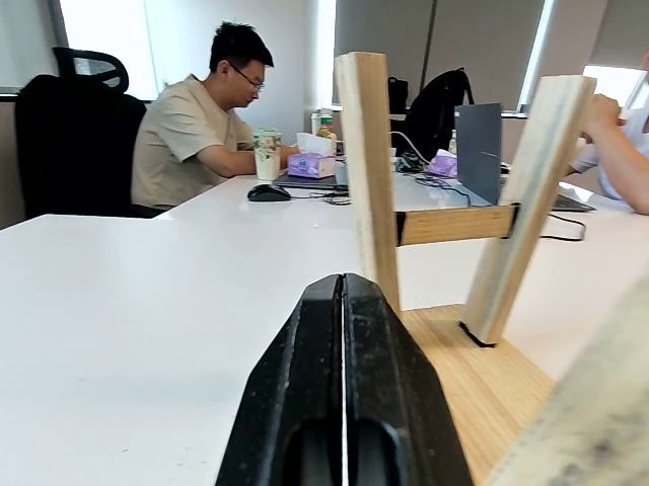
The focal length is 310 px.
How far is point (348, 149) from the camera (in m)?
0.196
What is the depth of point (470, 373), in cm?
25.0
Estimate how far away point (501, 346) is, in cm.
28.1
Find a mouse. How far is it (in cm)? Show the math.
Position in the image: (265, 192)
Edges: (248, 192), (288, 192)
Span in the image = 288 - 248 = 40 px
Actual span ≈ 9.7 cm
Distance from the camera = focal length × actual span / span in the image = 310 × 9.7 / 40 = 75.2 cm
